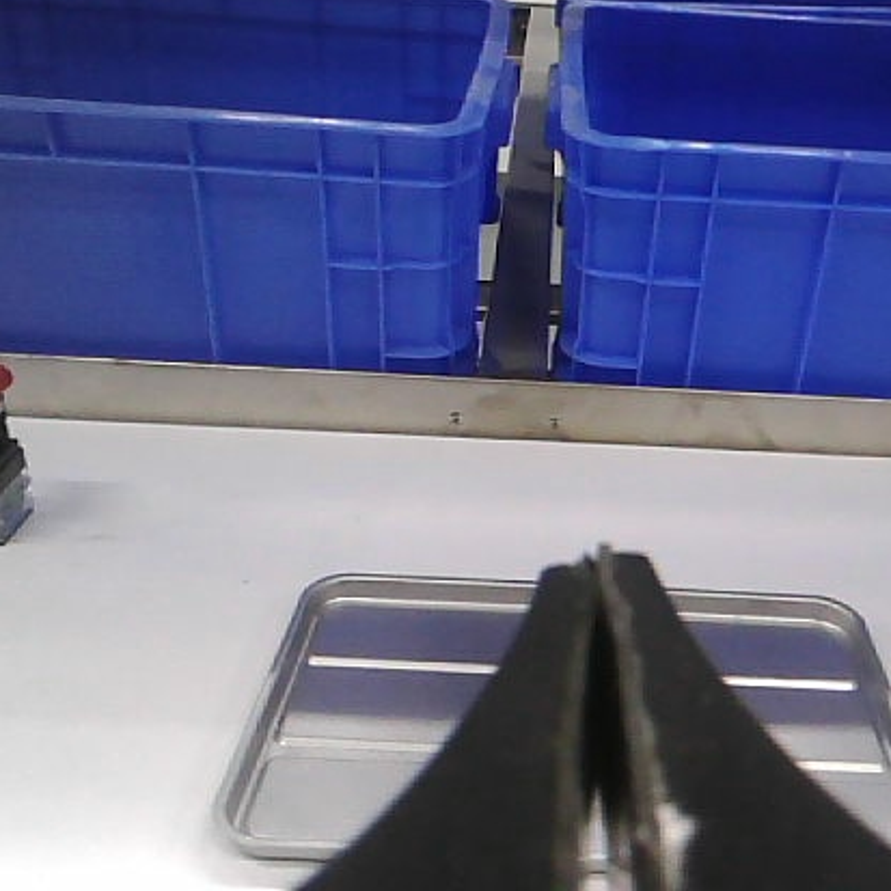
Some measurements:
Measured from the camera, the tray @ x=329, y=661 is 41 centimetres away.
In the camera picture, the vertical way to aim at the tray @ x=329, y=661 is down.
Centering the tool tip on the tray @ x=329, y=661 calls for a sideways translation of 10 centimetres to the left.
